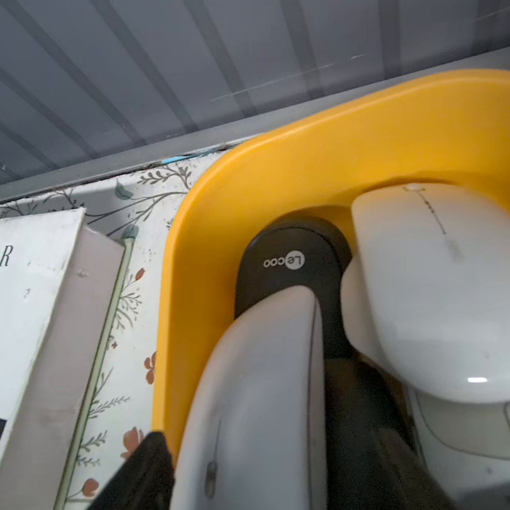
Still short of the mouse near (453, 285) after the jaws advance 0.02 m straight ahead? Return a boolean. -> true
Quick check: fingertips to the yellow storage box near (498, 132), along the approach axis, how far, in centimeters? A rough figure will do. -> approx. 8 cm
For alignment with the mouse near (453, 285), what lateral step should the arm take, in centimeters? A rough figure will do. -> 6 cm to the right
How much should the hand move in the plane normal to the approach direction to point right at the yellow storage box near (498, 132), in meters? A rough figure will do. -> 0.09 m to the right, 0.07 m up
